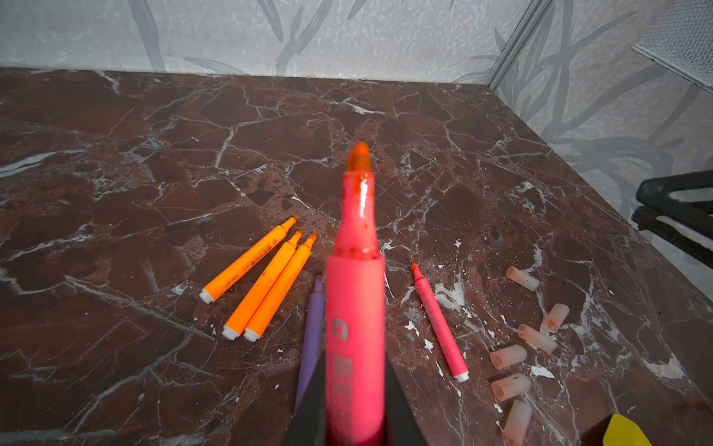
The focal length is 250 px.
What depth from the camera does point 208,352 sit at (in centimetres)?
21.3

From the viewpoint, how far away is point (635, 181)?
0.521 metres

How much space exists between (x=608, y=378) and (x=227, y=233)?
46.0cm

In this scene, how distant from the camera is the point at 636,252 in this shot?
0.433 metres

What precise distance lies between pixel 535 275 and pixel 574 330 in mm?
72

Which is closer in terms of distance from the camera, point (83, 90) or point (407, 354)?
point (407, 354)

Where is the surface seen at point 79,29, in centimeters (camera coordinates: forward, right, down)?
(36.2, -39.9, -26.0)

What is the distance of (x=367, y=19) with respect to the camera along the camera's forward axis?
0.499 meters

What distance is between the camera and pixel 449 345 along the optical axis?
0.252 metres

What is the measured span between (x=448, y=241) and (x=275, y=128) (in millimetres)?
304

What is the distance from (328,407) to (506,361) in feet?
0.882

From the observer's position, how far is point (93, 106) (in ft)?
1.088

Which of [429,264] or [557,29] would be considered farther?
[557,29]

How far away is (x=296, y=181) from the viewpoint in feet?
1.121

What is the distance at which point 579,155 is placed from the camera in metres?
0.596

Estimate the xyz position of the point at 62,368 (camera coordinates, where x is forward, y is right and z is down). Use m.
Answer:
(0.186, -0.219, 0.102)

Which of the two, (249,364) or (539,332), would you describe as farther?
(539,332)
